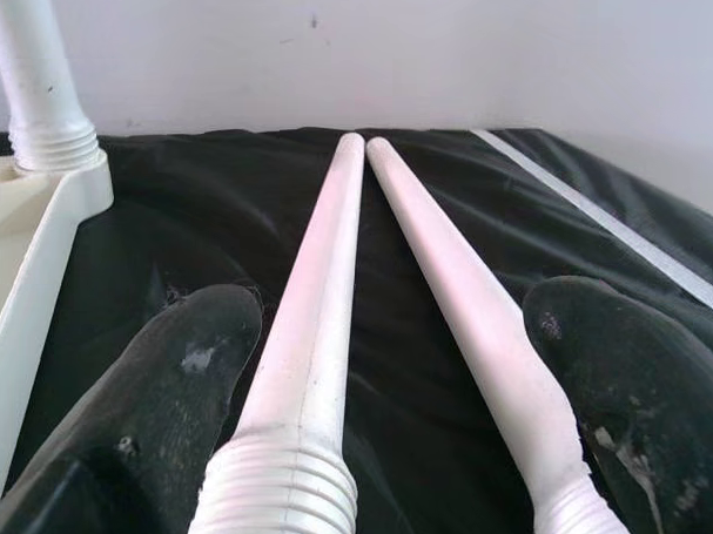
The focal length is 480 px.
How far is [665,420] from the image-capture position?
6.4cm

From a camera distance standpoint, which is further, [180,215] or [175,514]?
[180,215]

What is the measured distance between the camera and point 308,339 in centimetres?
18.4

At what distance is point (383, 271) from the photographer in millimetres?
299

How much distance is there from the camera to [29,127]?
314 millimetres

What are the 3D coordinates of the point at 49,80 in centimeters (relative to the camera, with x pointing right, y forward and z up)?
(-20.7, 31.4, 12.6)

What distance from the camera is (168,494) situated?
0.06 meters

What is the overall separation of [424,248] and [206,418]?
0.21 meters

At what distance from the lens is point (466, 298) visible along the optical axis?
224mm

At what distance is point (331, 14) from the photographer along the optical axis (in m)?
0.53

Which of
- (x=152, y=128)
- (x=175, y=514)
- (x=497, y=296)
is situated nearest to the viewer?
(x=175, y=514)

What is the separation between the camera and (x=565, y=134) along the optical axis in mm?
657

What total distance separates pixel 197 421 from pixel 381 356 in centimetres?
17.4

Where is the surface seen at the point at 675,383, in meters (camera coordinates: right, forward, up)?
(0.044, 0.065, -0.016)

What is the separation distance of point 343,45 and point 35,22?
328mm

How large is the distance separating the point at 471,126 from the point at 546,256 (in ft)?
1.13

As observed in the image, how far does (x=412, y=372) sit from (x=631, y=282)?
191mm

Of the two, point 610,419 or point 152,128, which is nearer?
point 610,419

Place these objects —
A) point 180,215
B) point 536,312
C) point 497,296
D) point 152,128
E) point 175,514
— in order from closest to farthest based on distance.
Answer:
point 175,514 < point 536,312 < point 497,296 < point 180,215 < point 152,128

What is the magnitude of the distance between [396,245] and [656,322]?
0.838ft

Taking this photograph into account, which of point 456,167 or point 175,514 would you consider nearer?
point 175,514

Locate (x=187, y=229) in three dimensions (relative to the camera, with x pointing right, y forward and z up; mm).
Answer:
(-126, 351, 28)

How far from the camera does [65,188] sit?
32.3cm
